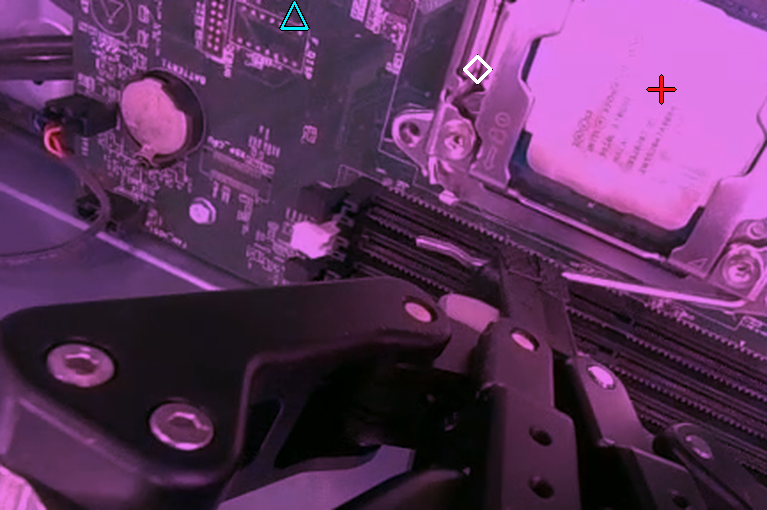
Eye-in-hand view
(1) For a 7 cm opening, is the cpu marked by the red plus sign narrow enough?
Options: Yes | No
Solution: Yes
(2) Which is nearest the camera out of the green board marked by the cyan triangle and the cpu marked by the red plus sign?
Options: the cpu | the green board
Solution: the cpu
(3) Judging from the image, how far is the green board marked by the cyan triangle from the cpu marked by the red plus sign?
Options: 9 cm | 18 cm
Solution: 9 cm
